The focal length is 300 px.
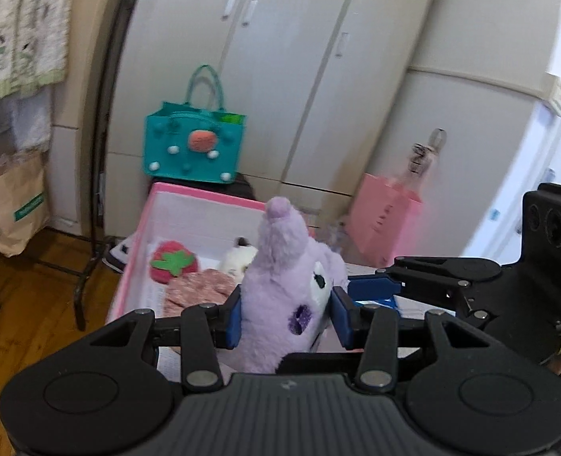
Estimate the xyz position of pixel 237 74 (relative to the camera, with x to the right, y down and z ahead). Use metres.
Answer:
(-0.150, -0.522, 0.912)

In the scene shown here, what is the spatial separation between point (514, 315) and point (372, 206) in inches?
37.55

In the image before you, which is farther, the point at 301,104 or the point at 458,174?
the point at 301,104

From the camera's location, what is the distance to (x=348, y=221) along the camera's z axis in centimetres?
114.7

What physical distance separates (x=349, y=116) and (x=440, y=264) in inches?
40.56

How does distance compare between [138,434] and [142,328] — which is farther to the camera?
[142,328]

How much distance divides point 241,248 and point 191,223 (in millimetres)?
82

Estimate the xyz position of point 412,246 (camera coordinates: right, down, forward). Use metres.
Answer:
(0.431, 0.063, 0.902)

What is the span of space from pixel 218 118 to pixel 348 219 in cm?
62.3

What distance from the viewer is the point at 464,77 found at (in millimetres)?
750

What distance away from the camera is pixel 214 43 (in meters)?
0.829

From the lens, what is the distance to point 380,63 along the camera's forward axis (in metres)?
0.989

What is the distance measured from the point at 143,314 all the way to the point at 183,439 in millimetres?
67

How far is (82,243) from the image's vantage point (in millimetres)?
1163

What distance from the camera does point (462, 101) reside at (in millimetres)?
763

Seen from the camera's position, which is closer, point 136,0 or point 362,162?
point 136,0

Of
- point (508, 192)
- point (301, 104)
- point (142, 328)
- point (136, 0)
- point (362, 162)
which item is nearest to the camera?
point (142, 328)

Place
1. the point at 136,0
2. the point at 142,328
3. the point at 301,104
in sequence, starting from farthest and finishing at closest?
the point at 301,104 > the point at 136,0 > the point at 142,328

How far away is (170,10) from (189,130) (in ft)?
1.449

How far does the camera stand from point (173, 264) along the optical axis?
0.349 m

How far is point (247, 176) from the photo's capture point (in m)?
1.142

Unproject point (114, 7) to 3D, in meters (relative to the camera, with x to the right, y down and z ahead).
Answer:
(-0.630, -0.822, 0.747)

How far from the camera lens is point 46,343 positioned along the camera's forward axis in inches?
28.57
